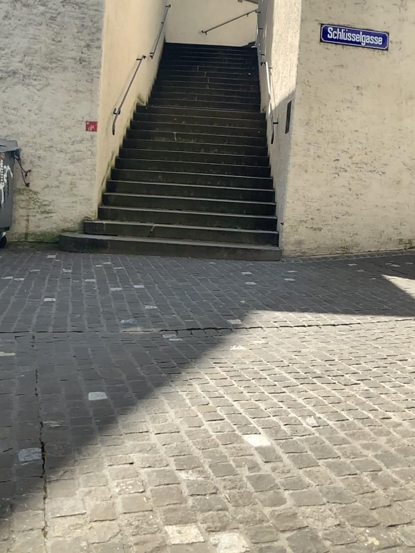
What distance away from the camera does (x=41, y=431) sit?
2.39m

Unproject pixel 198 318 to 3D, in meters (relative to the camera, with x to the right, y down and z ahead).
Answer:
(-0.07, 0.31, 4.57)

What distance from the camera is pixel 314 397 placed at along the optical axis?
2934 millimetres

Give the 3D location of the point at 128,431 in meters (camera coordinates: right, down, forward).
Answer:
(-0.31, 0.60, 2.44)

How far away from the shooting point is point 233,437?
7.98 ft

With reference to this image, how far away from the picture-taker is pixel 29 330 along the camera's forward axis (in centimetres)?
403

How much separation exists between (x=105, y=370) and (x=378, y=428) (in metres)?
1.40

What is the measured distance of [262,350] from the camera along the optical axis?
3.75m

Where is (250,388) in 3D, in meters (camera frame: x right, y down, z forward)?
(0.21, 0.54, 3.03)

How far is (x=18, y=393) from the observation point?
110 inches

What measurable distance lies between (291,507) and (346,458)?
435 mm

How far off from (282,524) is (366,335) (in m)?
2.45

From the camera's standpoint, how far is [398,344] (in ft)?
12.8

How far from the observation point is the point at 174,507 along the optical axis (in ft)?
6.27

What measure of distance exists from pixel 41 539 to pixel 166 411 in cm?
101

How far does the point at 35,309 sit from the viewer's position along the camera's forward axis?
4620 millimetres
